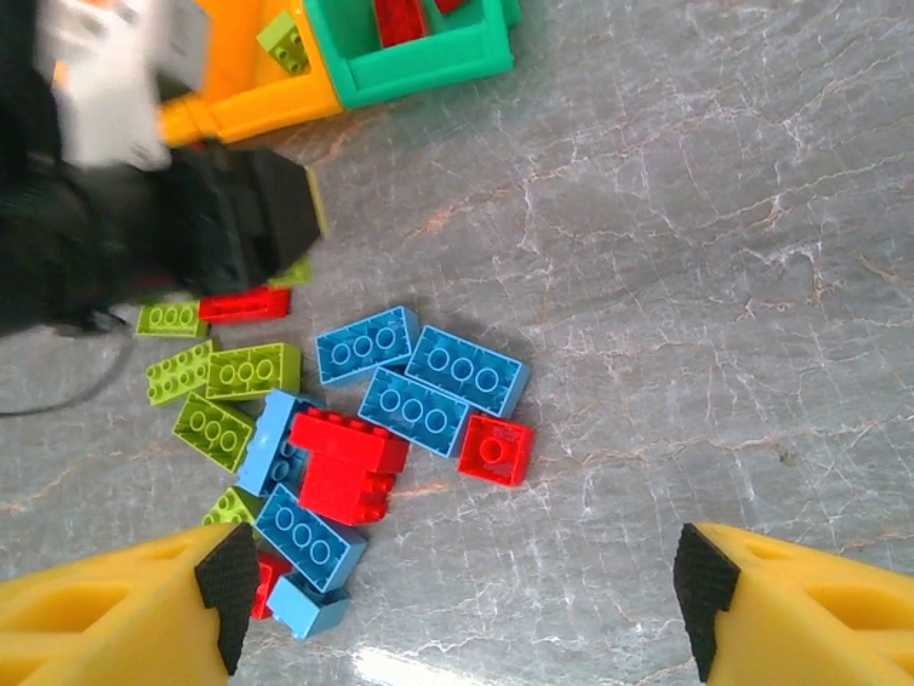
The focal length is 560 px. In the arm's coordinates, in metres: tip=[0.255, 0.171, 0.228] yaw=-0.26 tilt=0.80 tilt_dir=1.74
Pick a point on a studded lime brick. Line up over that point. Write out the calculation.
Studded lime brick: at (217, 429)
Spot straight below the gripper: (631, 507)
Error right in the picture: about -0.267 m
Error up in the picture: about 0.049 m
Picture right, in the arm's axes = (cos(yaw), sin(yaw)) = (cos(-0.26), sin(-0.26)) = (0.966, -0.257)
Picture up, in the arm's axes = (-sin(yaw), cos(yaw)) = (0.257, 0.966)
Move = error right * picture right + error up * picture up = -0.267 * (0.966, -0.257) + 0.049 * (0.257, 0.966) = (-0.245, 0.116) m
Target = tip + move = (0.255, 0.171) + (-0.245, 0.116) = (0.010, 0.287) m
Distance to move = sqrt((-0.245)^2 + 0.116^2) = 0.271 m
Lined up already (within 0.02 m)? 0.271 >= 0.02, so no
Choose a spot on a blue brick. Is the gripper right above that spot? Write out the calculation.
Blue brick: at (414, 410)
Spot straight below the gripper: (631, 507)
Error right in the picture: about -0.115 m
Error up in the picture: about 0.053 m
Picture right, in the arm's axes = (cos(yaw), sin(yaw)) = (cos(-0.26), sin(-0.26)) = (0.966, -0.257)
Picture up, in the arm's axes = (-sin(yaw), cos(yaw)) = (0.257, 0.966)
Move = error right * picture right + error up * picture up = -0.115 * (0.966, -0.257) + 0.053 * (0.257, 0.966) = (-0.097, 0.081) m
Target = tip + move = (0.255, 0.171) + (-0.097, 0.081) = (0.158, 0.252) m
Distance to move = sqrt((-0.097)^2 + 0.081^2) = 0.126 m
Lined up (within 0.02 m)? 0.126 >= 0.02, so no
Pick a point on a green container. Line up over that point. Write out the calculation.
Green container: at (464, 46)
Spot straight below the gripper: (631, 507)
Error right in the picture: about -0.071 m
Error up in the picture: about 0.270 m
Picture right, in the arm's axes = (cos(yaw), sin(yaw)) = (cos(-0.26), sin(-0.26)) = (0.966, -0.257)
Picture up, in the arm's axes = (-sin(yaw), cos(yaw)) = (0.257, 0.966)
Move = error right * picture right + error up * picture up = -0.071 * (0.966, -0.257) + 0.270 * (0.257, 0.966) = (0.001, 0.279) m
Target = tip + move = (0.255, 0.171) + (0.001, 0.279) = (0.256, 0.450) m
Distance to move = sqrt(0.001^2 + 0.279^2) = 0.279 m
Lined up already (within 0.02 m)? 0.279 >= 0.02, so no
